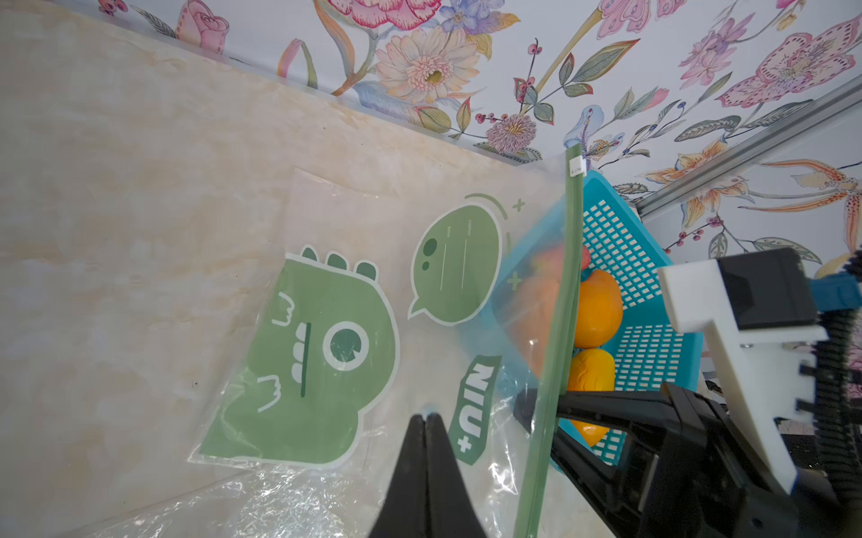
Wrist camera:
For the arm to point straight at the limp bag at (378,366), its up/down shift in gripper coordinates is 13.6 cm down.
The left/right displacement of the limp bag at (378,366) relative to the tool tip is 4.8 cm left.
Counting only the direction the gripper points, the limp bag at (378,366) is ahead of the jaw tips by 16.3 cm.
